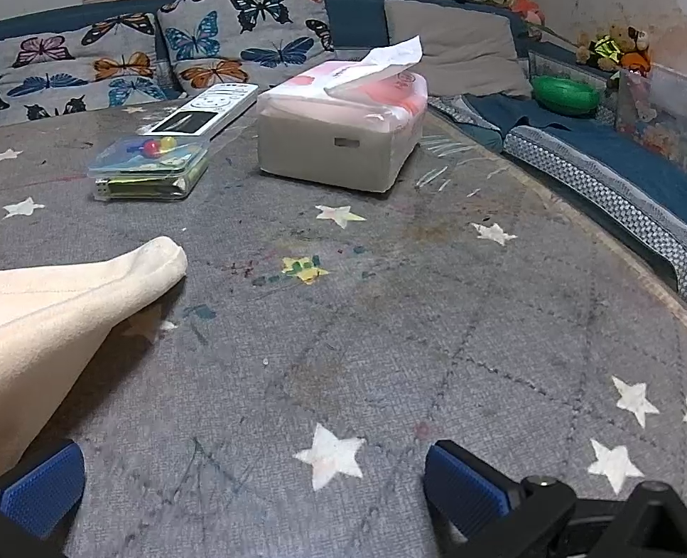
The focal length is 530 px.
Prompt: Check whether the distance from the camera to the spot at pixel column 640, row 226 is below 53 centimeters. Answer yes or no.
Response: No

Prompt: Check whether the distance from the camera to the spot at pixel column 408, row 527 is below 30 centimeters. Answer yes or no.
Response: Yes

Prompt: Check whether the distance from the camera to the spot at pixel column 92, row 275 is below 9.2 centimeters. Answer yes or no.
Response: No

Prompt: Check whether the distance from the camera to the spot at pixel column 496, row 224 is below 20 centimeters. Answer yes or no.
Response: No

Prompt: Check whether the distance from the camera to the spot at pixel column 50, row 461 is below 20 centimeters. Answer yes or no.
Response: Yes

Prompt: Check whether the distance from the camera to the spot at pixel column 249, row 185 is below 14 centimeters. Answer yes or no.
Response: No

